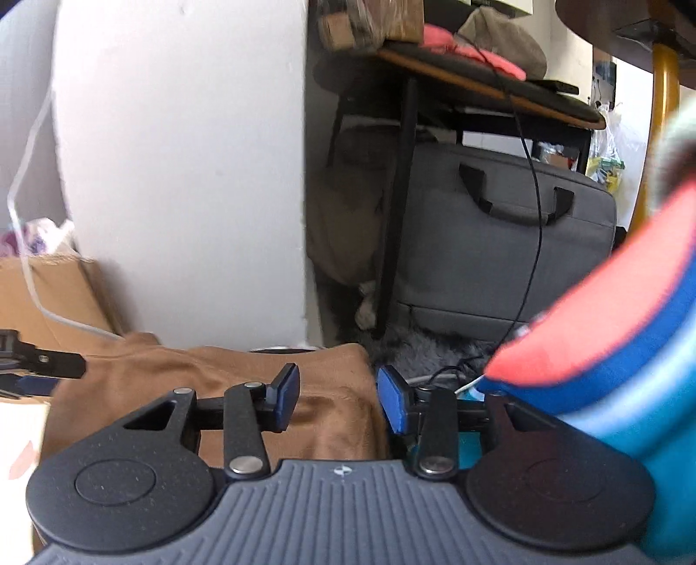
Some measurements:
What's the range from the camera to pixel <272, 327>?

It's 0.305 m away.

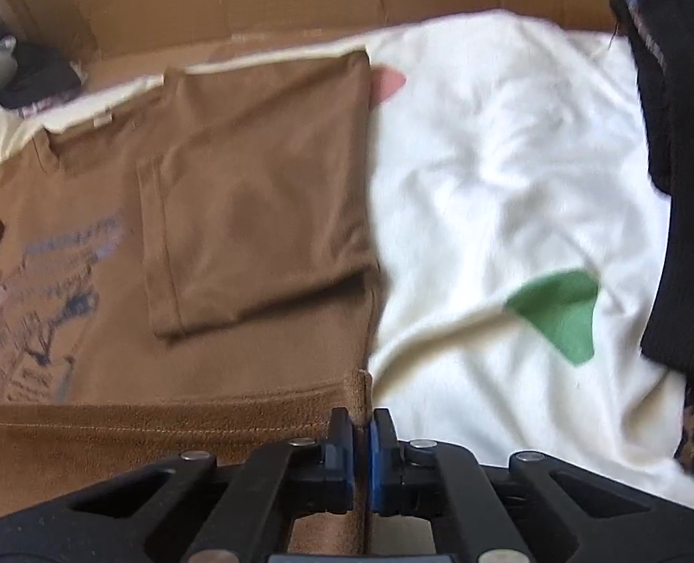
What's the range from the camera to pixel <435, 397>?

It's 0.206 m away.

